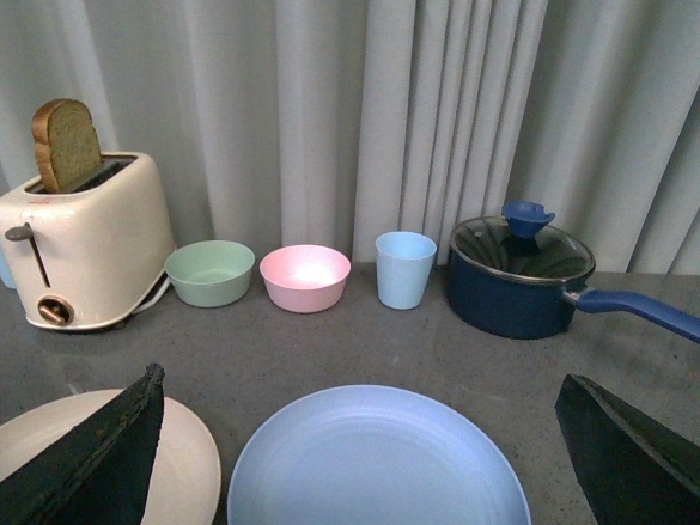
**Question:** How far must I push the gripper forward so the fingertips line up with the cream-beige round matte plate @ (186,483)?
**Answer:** Looks like 17.2 centimeters.

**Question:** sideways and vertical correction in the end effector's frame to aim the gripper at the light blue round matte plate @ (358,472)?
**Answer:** The sideways and vertical offset from the gripper's axis to the light blue round matte plate @ (358,472) is 2.6 centimeters to the right and 27.2 centimeters down.

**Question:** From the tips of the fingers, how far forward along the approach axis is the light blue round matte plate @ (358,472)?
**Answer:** It's 19.0 centimeters.

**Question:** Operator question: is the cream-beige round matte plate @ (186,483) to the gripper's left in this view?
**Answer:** yes

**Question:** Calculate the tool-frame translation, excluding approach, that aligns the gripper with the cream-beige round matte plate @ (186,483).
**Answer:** Go 11.4 centimeters to the left and 26.3 centimeters down.

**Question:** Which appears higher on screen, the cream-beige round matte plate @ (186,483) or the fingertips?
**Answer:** The fingertips are higher in the shot.

